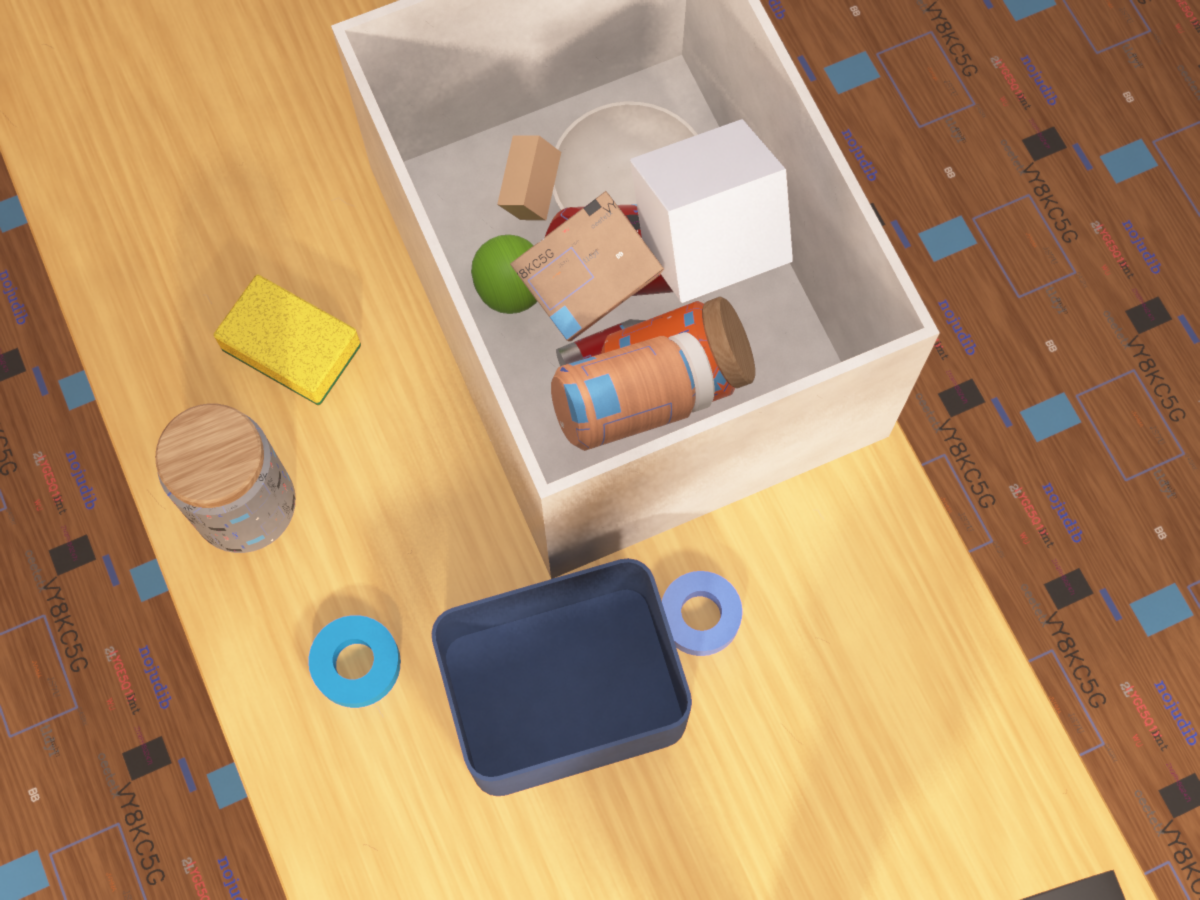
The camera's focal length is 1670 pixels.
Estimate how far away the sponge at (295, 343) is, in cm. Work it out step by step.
Real span ~ 10.5 cm
Opposite edges: (232, 307), (343, 371)
Span in the image = sqrt((343 - 232)**2 + (371 - 307)**2) = 128 px
Depth = focal length * real span / span in the image = 1670 * 10.5 / 128 = 137.0 cm
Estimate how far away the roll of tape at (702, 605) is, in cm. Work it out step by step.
Real span ~ 6.6 cm
Opposite edges: (692, 572), (717, 652)
Span in the image = sqrt((717 - 692)**2 + (652 - 572)**2) = 84 px
Depth = focal length * real span / span in the image = 1670 * 6.6 / 84 = 131.2 cm
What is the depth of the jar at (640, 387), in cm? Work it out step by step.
Real span ~ 11.7 cm
Opposite edges: (555, 413), (710, 366)
Span in the image = sqrt((710 - 555)**2 + (413 - 366)**2) = 162 px
Depth = focal length * real span / span in the image = 1670 * 11.7 / 162 = 120.6 cm
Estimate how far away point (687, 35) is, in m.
1.438
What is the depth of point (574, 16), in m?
1.351
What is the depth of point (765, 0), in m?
2.587
